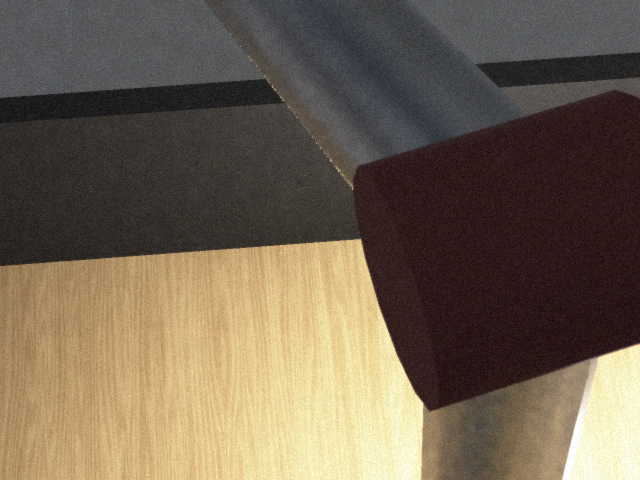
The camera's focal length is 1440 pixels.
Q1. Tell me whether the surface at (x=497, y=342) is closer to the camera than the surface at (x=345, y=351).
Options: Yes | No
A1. Yes

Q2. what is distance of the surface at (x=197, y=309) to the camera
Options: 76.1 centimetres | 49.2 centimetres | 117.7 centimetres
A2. 117.7 centimetres

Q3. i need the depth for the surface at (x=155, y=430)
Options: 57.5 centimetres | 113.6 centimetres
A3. 113.6 centimetres

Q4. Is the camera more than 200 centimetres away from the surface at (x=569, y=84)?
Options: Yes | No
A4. No

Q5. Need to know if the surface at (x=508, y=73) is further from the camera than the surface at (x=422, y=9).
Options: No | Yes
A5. No

